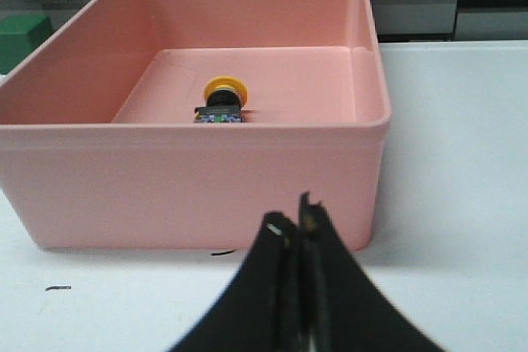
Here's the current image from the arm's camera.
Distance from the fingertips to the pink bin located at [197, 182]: 18.7 cm.
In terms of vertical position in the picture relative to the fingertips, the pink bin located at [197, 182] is further up.
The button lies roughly 32.0 cm from the fingertips.
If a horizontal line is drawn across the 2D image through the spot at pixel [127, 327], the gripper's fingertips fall above it.
